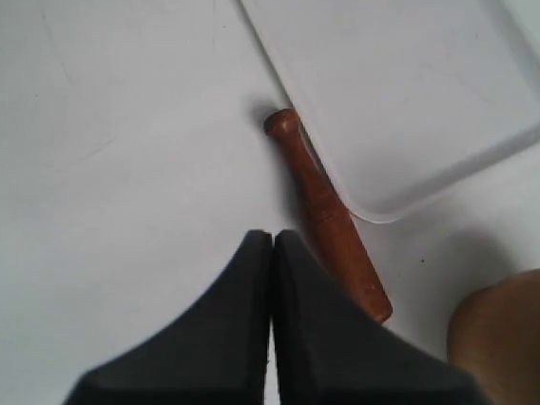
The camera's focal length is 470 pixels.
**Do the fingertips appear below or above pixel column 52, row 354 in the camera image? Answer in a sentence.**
The fingertips appear above pixel column 52, row 354 in the camera image.

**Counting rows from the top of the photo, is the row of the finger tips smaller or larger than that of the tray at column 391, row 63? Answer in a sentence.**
The row number is larger for the finger tips.

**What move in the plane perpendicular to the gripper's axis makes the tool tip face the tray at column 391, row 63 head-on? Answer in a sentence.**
It needs 9.7 cm right and 1.5 cm up.

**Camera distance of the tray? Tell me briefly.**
36.1 cm or so.

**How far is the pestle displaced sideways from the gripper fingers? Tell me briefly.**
Approximately 3.8 cm right.

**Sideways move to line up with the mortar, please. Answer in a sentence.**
My estimate is 12.6 cm right.

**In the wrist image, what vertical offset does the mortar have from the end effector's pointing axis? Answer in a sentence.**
Moving 9.4 cm down aligns it.

